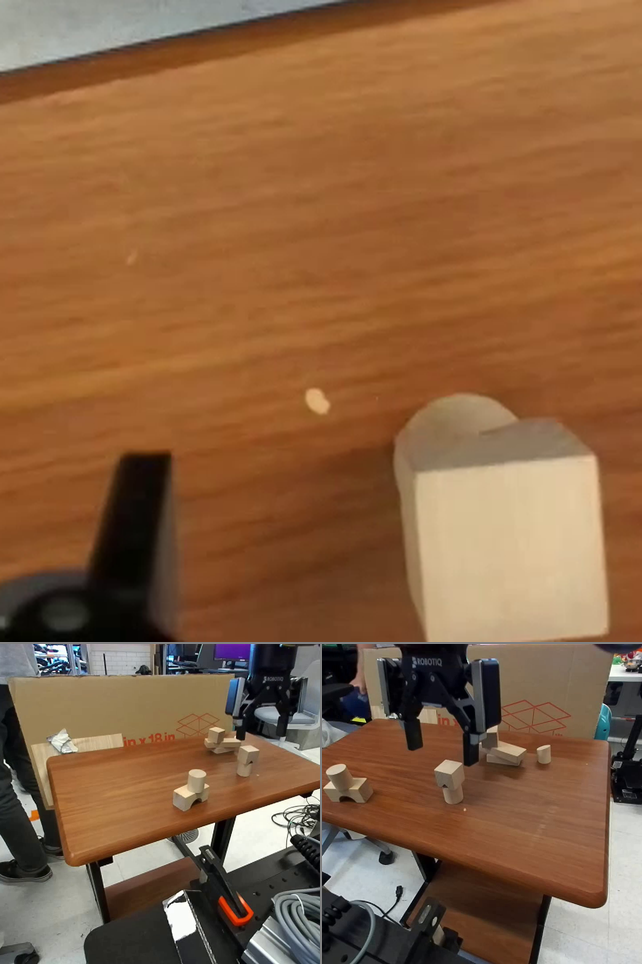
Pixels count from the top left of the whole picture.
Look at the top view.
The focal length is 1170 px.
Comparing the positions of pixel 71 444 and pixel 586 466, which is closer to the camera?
pixel 586 466

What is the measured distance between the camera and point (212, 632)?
26.2 cm

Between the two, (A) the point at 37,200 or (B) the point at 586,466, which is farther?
(A) the point at 37,200

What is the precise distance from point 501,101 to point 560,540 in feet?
0.304

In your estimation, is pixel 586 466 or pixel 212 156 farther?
pixel 212 156

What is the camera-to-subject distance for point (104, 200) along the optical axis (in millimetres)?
249

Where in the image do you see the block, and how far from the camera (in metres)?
[513, 557], 0.210 metres

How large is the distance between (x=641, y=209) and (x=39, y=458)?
0.140 m

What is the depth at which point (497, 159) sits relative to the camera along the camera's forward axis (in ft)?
0.813

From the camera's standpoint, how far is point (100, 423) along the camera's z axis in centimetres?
25.6

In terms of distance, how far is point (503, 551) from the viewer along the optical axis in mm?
211

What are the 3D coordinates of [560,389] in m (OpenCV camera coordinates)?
(0.052, 0.015, 0.255)

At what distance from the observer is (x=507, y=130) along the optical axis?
24.7 cm

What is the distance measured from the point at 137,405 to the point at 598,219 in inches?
4.19

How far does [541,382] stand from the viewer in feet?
0.835

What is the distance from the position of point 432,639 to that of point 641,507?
7.0cm

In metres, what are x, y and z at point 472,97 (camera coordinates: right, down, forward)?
(0.031, -0.046, 0.246)

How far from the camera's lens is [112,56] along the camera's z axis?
0.250 m
